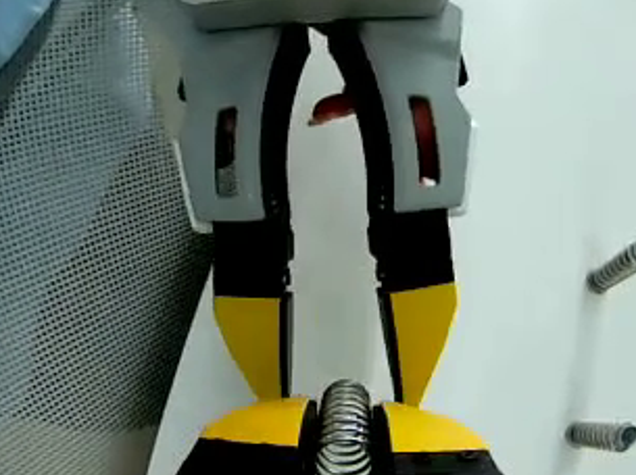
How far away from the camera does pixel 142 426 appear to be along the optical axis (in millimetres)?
273

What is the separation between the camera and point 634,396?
20.7 cm

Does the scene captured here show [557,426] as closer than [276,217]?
No

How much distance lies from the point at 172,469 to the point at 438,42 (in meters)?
0.256

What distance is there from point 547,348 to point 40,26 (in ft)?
1.114

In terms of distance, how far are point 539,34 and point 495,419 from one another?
30.4 centimetres

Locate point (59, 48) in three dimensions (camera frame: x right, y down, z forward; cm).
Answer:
(-14.9, -10.2, 20.3)

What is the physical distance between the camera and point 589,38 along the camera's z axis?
307 millimetres

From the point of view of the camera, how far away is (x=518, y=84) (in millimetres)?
296

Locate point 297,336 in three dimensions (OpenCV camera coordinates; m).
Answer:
(-0.012, 0.057, 0.249)

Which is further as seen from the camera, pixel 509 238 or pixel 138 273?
pixel 138 273

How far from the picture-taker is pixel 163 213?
289 mm

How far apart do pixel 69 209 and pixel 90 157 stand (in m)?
0.034

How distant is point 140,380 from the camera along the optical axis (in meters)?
0.275

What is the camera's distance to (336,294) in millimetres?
255

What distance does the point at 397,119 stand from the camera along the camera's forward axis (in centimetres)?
12.0

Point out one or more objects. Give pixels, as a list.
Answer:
- mesh chair (26, 348)
